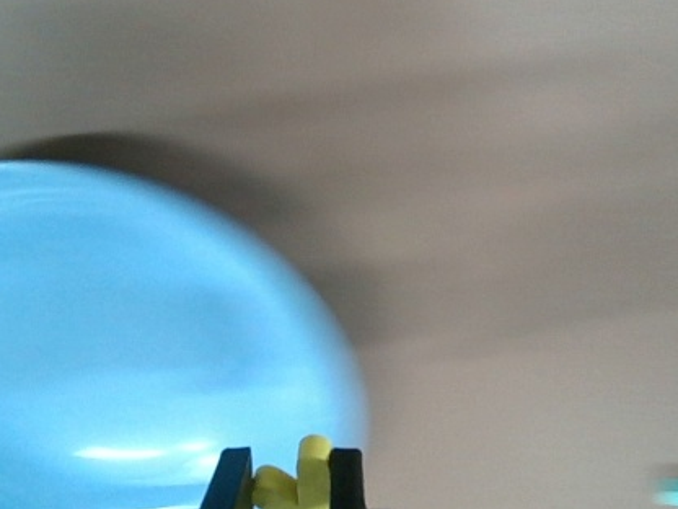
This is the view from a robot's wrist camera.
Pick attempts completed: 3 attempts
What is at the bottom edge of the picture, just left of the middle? It is the gripper's black fingers with something yellow between them.
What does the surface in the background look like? A plain, blurry beige-grey surface
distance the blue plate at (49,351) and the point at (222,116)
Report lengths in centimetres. Straight line: 11.5cm.
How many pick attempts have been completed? 3 attempts
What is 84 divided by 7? 84 divided by 7 is 12.
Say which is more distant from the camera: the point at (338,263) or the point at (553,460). I think the point at (553,460).
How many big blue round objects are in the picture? There is one big blue round object.
